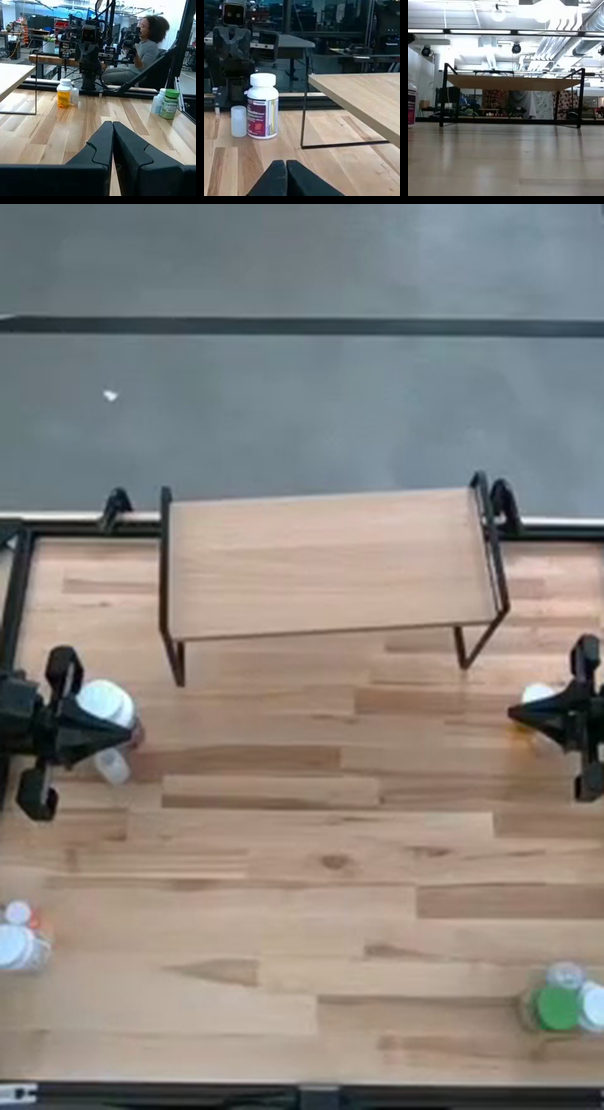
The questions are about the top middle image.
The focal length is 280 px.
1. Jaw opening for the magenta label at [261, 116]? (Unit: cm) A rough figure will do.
Approximately 6 centimeters
